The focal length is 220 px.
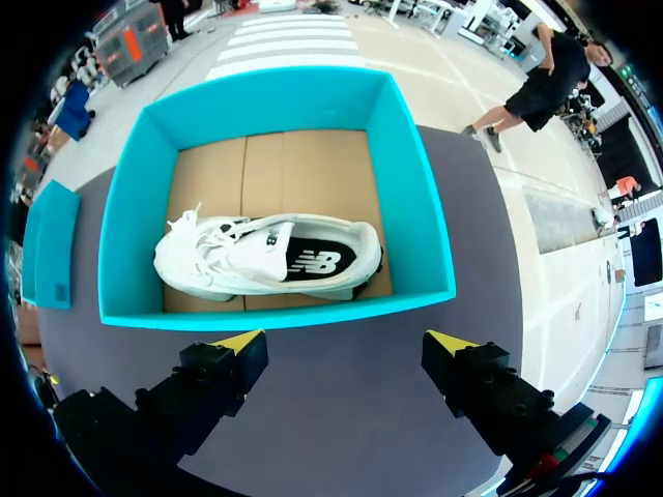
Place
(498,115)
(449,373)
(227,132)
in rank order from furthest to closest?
1. (498,115)
2. (227,132)
3. (449,373)

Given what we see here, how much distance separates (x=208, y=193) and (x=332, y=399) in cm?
36.3

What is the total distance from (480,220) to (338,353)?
0.353 metres

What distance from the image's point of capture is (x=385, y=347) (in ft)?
0.961

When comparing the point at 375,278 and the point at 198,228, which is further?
the point at 375,278

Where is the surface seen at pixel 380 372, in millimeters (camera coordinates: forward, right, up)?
(285, 51, -172)

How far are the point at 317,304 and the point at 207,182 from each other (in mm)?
259

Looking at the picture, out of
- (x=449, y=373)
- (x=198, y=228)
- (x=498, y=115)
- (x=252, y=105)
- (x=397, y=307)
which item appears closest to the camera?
(x=449, y=373)

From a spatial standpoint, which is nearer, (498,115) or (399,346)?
(399,346)

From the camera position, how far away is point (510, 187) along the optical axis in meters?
1.451

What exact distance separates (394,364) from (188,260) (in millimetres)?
306

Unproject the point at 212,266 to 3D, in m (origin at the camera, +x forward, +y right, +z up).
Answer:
(0.187, -0.131, -0.012)

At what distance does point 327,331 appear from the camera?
0.285 meters

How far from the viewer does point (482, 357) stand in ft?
0.211

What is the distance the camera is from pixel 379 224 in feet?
1.054

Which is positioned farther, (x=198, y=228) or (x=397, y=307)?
(x=198, y=228)

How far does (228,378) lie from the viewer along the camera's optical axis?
0.067m

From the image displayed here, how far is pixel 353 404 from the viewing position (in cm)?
27.0

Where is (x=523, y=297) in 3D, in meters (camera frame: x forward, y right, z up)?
(1.281, 1.404, -0.339)

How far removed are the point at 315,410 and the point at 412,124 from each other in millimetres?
396

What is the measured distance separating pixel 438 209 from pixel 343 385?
26.1cm

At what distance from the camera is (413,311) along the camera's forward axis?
0.309m

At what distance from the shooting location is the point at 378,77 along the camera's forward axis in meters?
0.223
